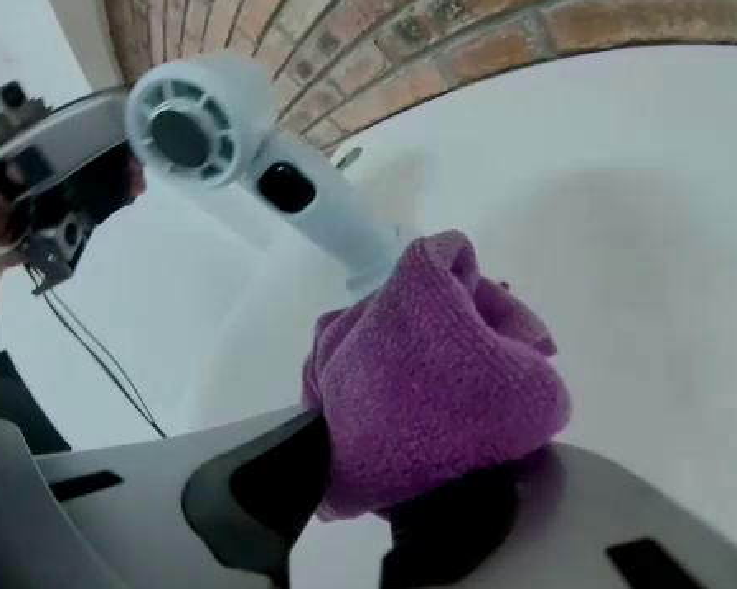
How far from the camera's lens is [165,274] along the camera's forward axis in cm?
65.6

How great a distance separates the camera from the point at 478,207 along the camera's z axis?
0.177m

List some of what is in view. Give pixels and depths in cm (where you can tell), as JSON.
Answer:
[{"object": "fan", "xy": [231, 152]}, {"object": "purple cloth", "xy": [439, 365], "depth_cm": 6.9}]

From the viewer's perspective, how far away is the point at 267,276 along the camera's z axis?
419mm

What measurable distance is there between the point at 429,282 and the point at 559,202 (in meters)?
0.131

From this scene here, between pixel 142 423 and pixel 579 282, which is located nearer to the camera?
pixel 579 282

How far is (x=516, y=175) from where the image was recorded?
162 millimetres

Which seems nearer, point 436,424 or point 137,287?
point 436,424

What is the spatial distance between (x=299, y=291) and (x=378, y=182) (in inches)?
6.74

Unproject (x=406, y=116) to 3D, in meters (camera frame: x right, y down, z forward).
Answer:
(0.059, -0.261, 0.318)

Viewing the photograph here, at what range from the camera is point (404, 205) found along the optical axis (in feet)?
0.780

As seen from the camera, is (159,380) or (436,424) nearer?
(436,424)

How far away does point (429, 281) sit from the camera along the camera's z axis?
76 mm

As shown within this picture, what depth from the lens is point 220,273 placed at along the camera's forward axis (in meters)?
0.742

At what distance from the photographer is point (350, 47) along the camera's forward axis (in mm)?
252

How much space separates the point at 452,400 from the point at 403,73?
38.1 centimetres

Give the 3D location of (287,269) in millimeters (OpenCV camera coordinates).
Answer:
(-125, -38, 372)
